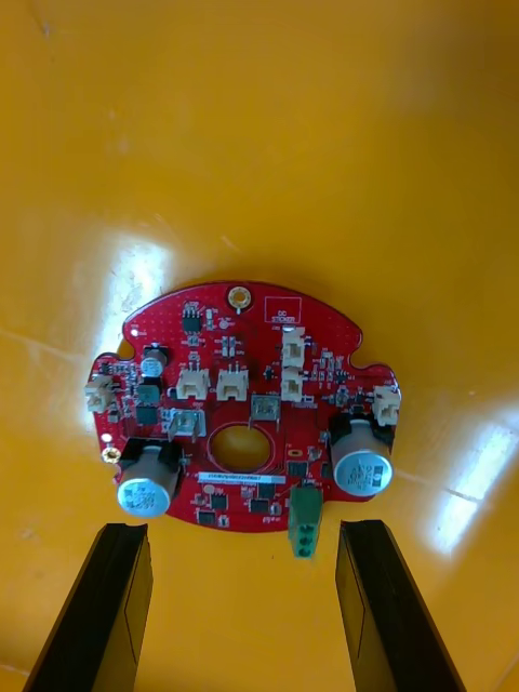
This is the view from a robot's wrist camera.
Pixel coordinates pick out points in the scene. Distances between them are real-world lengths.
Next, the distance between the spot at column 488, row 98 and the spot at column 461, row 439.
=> roughly 9.8 cm
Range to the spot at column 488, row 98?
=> roughly 10.8 cm
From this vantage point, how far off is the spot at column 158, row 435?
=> roughly 13.3 cm
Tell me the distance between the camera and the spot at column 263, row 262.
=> roughly 12.4 cm
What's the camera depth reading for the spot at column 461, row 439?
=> roughly 13.5 cm
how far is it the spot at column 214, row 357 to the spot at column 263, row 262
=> roughly 3.1 cm
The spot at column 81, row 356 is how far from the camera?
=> roughly 13.7 cm
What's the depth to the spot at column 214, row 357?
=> roughly 12.0 cm
